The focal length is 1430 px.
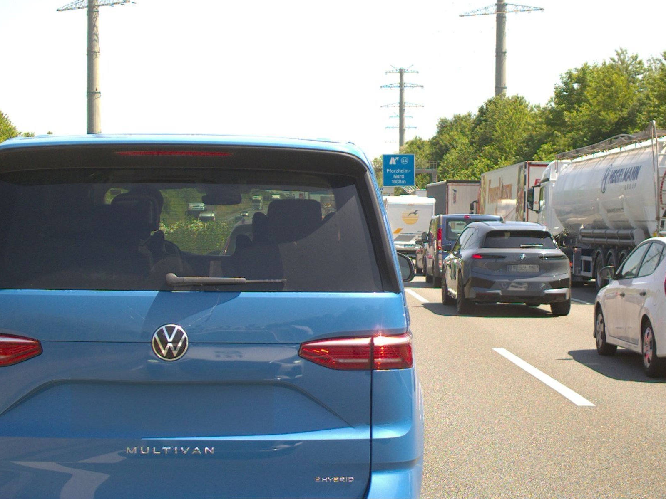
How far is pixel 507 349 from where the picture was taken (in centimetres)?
1814

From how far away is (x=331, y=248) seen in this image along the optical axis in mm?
5121

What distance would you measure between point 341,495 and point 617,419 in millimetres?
6854

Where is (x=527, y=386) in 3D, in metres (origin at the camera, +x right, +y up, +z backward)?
(1.86, -1.31, -13.73)

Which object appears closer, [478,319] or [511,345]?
[511,345]

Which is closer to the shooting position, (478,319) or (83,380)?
(83,380)

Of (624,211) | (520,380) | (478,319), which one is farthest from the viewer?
(624,211)

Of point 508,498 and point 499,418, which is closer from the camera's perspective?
point 508,498

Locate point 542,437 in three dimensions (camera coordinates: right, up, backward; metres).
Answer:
(1.56, -1.39, -10.67)

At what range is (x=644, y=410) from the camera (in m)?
12.1

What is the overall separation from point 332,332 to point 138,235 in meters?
0.92

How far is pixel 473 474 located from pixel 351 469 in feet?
13.0

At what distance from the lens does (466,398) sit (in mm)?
12825

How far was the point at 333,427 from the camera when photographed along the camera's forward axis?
5057mm

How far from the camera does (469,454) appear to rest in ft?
31.7

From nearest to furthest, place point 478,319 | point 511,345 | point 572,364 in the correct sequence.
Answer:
point 572,364 → point 511,345 → point 478,319

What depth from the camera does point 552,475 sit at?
8.95 meters

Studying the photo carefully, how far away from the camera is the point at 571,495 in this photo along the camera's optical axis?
8.20m

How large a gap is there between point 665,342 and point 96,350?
10.3 meters

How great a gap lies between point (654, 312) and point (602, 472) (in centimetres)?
589

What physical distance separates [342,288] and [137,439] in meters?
0.89

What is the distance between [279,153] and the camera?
509 centimetres

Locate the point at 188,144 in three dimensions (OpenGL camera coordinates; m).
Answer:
(-0.56, 0.41, -5.54)
